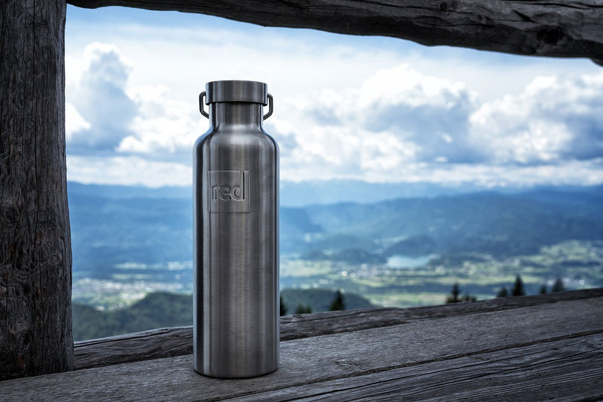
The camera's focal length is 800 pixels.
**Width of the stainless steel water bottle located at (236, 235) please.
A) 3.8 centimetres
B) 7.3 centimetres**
B)

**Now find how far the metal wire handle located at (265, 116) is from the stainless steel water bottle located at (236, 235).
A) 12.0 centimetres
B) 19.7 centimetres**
A)

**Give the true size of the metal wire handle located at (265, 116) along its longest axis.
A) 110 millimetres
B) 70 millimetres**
B)

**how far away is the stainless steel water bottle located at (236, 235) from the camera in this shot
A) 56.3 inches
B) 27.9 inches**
B)

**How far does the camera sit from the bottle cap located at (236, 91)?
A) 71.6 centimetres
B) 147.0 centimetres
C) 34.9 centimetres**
A)

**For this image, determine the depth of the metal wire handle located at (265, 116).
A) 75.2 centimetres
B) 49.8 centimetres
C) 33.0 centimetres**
A)

